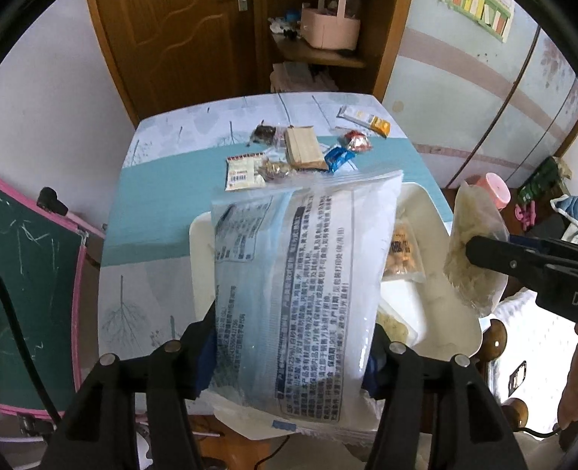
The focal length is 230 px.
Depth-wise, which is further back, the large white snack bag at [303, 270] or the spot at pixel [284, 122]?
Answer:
spot at pixel [284, 122]
